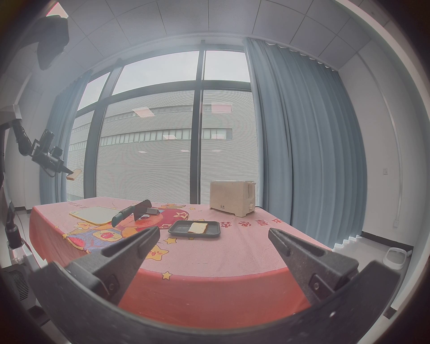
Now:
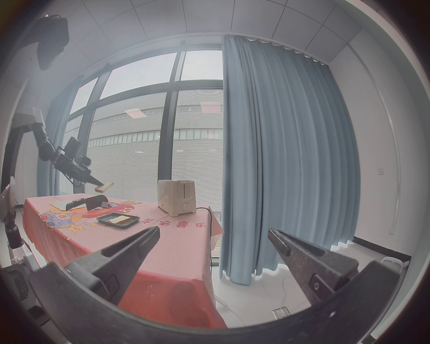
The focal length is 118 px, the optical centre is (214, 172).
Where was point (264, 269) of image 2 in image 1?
hidden
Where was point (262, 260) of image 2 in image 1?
hidden
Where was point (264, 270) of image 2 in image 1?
hidden
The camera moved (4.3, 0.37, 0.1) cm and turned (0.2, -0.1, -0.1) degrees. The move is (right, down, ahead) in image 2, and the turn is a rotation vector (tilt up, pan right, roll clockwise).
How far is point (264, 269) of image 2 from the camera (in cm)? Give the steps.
In image 1: hidden, so can't triangulate
Estimated depth ~ 44.3 cm
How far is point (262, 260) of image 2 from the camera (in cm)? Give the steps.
In image 1: hidden, so can't triangulate
Estimated depth ~ 43.1 cm
